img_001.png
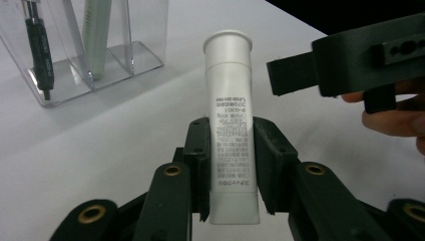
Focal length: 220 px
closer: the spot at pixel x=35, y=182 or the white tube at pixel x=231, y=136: The white tube at pixel x=231, y=136
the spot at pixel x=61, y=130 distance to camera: 17.5 cm
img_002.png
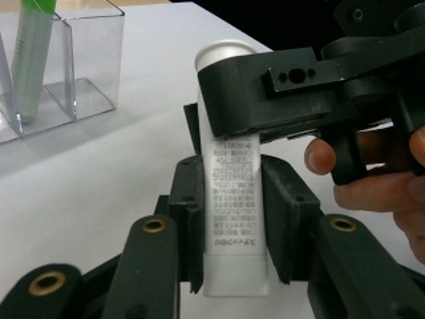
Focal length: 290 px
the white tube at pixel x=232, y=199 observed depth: 8.9 cm
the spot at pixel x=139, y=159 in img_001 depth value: 17.3 cm
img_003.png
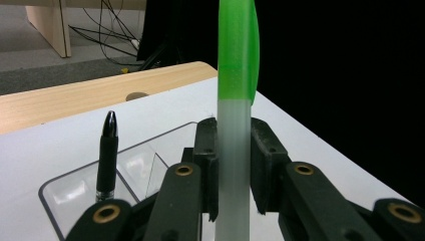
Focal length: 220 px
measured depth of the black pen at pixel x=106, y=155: 14.0 cm
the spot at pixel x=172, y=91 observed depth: 41.3 cm
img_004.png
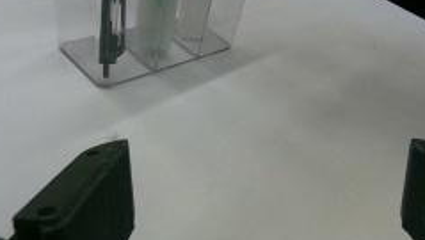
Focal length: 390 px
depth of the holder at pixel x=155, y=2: 23.9 cm
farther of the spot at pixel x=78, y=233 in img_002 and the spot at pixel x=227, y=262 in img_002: The spot at pixel x=78, y=233 in img_002
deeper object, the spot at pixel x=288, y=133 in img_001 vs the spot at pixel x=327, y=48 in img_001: The spot at pixel x=288, y=133 in img_001
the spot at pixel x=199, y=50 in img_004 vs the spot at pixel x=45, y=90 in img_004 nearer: The spot at pixel x=45, y=90 in img_004
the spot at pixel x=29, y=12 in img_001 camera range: 13.2 cm
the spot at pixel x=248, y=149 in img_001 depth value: 8.2 cm
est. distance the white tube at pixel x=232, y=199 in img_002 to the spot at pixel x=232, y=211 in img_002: 0.4 cm
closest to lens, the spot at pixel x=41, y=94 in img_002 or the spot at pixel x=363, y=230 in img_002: The spot at pixel x=363, y=230 in img_002
